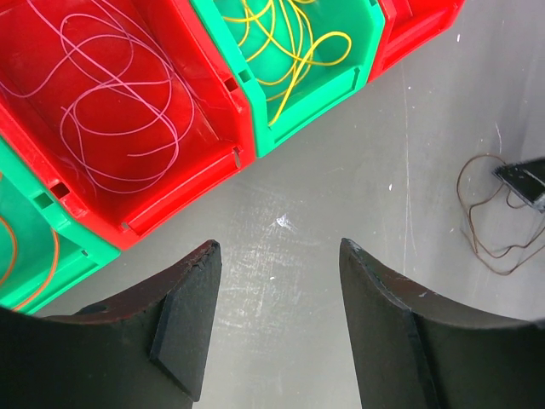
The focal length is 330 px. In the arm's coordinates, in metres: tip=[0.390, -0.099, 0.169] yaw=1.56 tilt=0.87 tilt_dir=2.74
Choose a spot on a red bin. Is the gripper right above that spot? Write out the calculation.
Red bin: pixel (134, 128)
Going straight down, the gripper lands at: (209, 214)
Offset right in the picture ≈ -0.057 m
Offset up in the picture ≈ 0.069 m
Picture right, in the arm's axes = (cos(yaw), sin(yaw)) = (cos(1.56), sin(1.56)) = (0.011, 1.000)
Picture up, in the arm's axes = (-sin(yaw), cos(yaw)) = (-1.000, 0.011)
Move = offset right × picture right + offset up × picture up = -0.057 × (0.011, 1.000) + 0.069 × (-1.000, 0.011) = (-0.070, -0.056) m
Goal = tip + move = (0.390, -0.099) + (-0.070, -0.056) = (0.320, -0.155) m
Distance to move = √((-0.070)² + (-0.056)²) = 0.090 m
Lined up (within 0.02 m)? 0.090 ≥ 0.02, so no
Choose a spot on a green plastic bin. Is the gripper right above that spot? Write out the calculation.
Green plastic bin: pixel (86, 253)
Going straight down, the gripper lands at: (209, 214)
Offset right in the picture ≈ -0.088 m
Offset up in the picture ≈ -0.014 m
Picture right, in the arm's axes = (cos(yaw), sin(yaw)) = (cos(1.56), sin(1.56)) = (0.011, 1.000)
Picture up, in the arm's axes = (-sin(yaw), cos(yaw)) = (-1.000, 0.011)
Move = offset right × picture right + offset up × picture up = -0.088 × (0.011, 1.000) + (-0.014) × (-1.000, 0.011) = (0.013, -0.088) m
Goal = tip + move = (0.390, -0.099) + (0.013, -0.088) = (0.403, -0.187) m
Distance to move = √(0.013² + (-0.088)²) = 0.089 m
Lined up (within 0.02 m)? 0.089 ≥ 0.02, so no
